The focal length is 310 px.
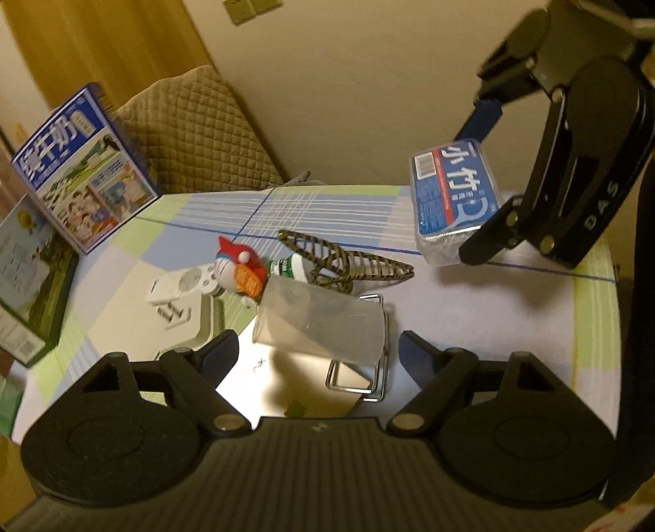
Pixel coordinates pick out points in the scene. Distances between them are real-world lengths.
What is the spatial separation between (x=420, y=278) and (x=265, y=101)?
80.9 cm

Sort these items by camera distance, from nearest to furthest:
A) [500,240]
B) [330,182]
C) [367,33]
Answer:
1. [500,240]
2. [367,33]
3. [330,182]

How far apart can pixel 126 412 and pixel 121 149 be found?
1.824 ft

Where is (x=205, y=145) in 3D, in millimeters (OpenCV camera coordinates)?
(-298, -296, 718)

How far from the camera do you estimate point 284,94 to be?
2.570 ft

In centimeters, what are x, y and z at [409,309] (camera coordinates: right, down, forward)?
(6.4, 3.6, 21.1)

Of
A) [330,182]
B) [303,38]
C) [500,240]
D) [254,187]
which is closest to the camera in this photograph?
[500,240]

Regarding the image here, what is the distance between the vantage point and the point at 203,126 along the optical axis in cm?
70.4

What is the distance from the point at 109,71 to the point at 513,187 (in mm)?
1079

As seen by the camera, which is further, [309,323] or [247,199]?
[247,199]

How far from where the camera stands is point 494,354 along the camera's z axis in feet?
0.542

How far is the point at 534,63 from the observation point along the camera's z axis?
0.109 meters

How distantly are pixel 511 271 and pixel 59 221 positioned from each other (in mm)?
717

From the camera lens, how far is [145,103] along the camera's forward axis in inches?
22.35

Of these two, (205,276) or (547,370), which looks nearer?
(547,370)

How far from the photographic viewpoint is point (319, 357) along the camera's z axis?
0.579 ft

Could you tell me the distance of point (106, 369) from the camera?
7.3cm

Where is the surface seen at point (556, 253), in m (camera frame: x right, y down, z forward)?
(0.086, -0.002, 0.086)

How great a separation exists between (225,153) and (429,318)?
29.08 inches

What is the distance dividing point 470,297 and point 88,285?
22.27 inches

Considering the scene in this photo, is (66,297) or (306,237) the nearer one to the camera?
(306,237)

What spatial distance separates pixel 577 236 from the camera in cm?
8.0

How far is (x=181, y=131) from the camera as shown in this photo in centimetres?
65.7
